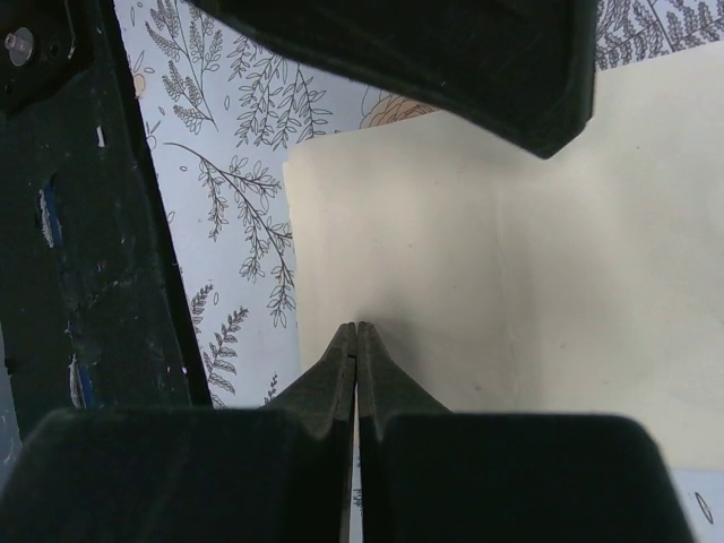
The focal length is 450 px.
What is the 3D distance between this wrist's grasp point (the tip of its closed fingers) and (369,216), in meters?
0.040

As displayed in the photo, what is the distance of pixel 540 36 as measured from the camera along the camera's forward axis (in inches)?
3.20

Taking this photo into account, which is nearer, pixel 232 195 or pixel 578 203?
pixel 578 203

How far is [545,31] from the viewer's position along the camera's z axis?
81mm

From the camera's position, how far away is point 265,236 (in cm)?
17.2

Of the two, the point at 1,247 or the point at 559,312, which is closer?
the point at 559,312

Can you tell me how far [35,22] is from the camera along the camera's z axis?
225 millimetres

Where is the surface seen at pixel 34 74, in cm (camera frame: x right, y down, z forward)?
(-16.9, -10.4, 22.6)

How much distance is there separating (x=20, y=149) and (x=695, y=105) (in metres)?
0.299

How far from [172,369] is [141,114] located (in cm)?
11.7

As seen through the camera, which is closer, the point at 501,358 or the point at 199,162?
the point at 501,358

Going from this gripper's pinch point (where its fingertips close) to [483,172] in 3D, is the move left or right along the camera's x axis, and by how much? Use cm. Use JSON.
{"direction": "right", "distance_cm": 3.9}

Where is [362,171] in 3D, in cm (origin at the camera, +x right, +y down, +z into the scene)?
(0.0, -3.7, 15.6)

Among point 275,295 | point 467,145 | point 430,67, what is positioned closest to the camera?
point 430,67

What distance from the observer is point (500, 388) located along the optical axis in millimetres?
136

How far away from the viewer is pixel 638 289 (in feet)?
0.400

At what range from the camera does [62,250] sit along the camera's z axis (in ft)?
0.727

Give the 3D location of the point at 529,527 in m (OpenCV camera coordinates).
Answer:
(0.011, 0.016, 0.029)

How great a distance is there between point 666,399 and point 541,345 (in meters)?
0.034

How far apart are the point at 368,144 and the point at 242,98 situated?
60mm

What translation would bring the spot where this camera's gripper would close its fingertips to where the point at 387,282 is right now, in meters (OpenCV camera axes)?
(0.010, -0.017, 0.002)

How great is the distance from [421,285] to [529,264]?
3.4 centimetres

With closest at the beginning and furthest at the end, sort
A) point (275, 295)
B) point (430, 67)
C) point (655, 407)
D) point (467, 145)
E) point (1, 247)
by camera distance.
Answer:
point (430, 67)
point (655, 407)
point (467, 145)
point (275, 295)
point (1, 247)

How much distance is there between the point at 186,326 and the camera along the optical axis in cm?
19.2

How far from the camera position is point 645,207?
4.79 inches

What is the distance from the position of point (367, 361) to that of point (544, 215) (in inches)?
2.75

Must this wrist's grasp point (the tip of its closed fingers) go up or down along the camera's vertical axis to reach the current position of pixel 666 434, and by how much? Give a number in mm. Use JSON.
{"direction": "down", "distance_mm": 24}
